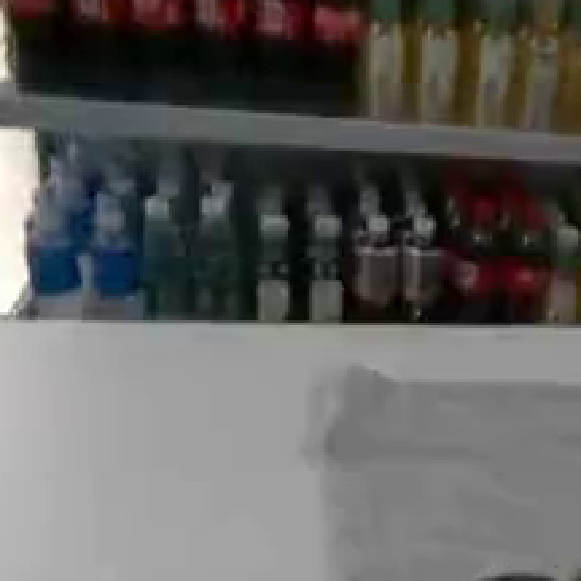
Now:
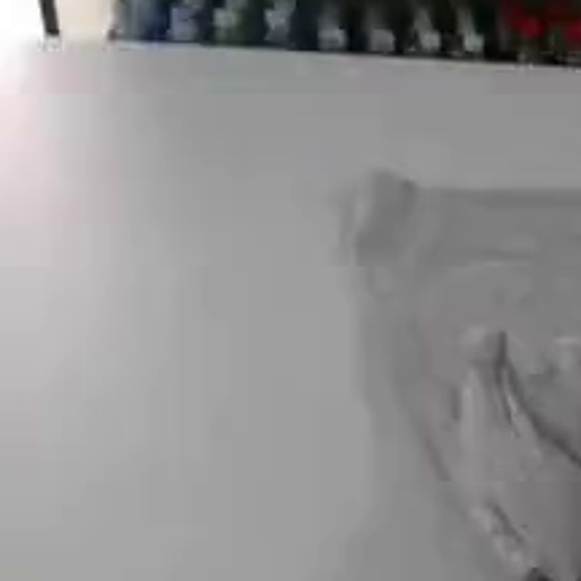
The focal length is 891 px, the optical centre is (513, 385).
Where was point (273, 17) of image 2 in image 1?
[209, 204]
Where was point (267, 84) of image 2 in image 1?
[203, 380]
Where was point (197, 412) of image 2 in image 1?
out of view
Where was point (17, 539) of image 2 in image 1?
out of view
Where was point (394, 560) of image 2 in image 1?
out of view
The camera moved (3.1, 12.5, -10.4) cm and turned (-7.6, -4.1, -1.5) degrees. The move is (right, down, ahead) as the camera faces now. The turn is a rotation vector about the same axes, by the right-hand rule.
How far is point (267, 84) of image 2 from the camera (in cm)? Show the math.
Same point in image 1: (203, 380)
Lens distortion: small
Corrected for the turn = (203, 380) rotated by (7.6, 4.1, 1.5) degrees = (272, 255)
Parallax in y = 255 - 84 = 171 px
Pixels from centre = 255 - 385 = -130 px
Depth = (focal length · move down - pixels from centre · move ahead) / parallax = (891 · 12.5 - (-130) · (-10.4)) / 171 = (11137.5 - 1352) / 171 = 9785.5 / 171 = 57.2 cm
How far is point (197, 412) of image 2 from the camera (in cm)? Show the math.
Same point in image 1: out of view, so can't triangulate
Depth by eye ≈ 31.4 cm
